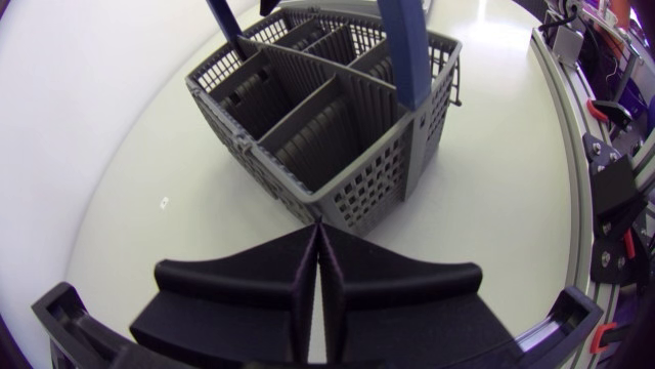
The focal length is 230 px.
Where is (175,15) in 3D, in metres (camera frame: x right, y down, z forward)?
(-0.438, -0.466, 0.500)

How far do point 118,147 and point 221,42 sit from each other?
1.397 ft

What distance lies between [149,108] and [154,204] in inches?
14.22

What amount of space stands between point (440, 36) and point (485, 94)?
0.480ft

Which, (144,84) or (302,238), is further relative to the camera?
(144,84)

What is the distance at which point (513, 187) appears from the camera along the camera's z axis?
6.70 inches

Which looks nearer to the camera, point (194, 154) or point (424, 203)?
point (424, 203)

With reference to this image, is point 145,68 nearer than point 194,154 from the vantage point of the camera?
No

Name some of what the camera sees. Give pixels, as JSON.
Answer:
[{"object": "basket", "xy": [338, 154]}]

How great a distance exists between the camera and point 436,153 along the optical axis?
21.5 cm

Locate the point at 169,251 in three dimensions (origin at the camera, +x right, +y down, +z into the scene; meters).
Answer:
(-0.195, 0.111, 0.246)

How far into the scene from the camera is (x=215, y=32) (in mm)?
652

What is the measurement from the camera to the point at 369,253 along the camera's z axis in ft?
0.204

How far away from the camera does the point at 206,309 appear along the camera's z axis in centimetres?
3.7

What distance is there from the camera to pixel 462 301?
3.7 cm

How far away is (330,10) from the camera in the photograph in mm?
210

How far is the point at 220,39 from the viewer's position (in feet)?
1.922
